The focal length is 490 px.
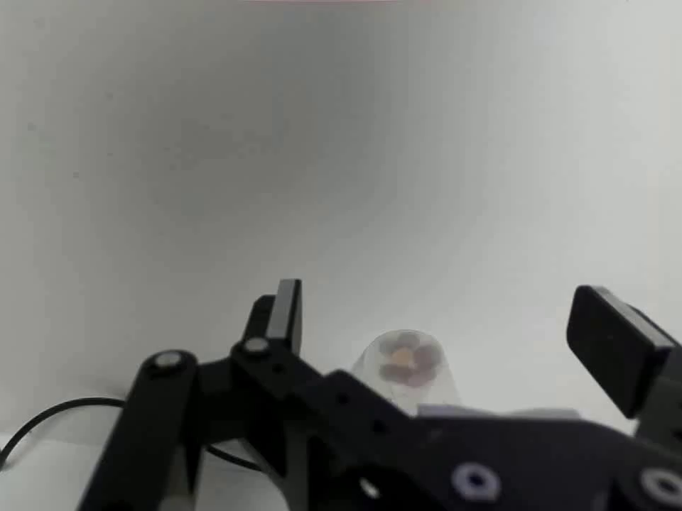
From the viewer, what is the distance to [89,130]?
350 mm

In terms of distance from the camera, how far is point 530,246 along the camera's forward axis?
1.300 feet

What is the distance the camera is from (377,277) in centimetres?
41.0

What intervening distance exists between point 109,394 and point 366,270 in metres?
0.293

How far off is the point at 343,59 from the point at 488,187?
0.143m

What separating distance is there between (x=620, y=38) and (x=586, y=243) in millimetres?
150

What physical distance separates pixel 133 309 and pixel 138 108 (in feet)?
0.591

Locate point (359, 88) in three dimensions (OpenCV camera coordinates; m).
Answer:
(0.013, -0.115, 0.335)

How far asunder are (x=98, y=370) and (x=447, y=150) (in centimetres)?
38.1

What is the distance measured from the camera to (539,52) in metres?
0.326

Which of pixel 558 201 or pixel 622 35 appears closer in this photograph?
pixel 622 35

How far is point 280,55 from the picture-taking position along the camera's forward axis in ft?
1.062

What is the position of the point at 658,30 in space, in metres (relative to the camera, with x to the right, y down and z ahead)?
(0.203, -0.145, 0.321)

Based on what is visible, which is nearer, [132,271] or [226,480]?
[132,271]

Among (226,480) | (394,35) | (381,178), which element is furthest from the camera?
(226,480)

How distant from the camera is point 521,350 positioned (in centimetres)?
44.9

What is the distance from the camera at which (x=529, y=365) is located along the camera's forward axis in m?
0.457

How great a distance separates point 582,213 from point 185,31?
31.7cm

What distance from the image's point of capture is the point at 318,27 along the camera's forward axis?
0.316m

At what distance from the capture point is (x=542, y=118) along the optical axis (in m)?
0.347

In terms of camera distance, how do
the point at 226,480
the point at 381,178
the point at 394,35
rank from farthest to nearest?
the point at 226,480 → the point at 381,178 → the point at 394,35

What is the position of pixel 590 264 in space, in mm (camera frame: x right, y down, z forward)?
(202, 7, 404)
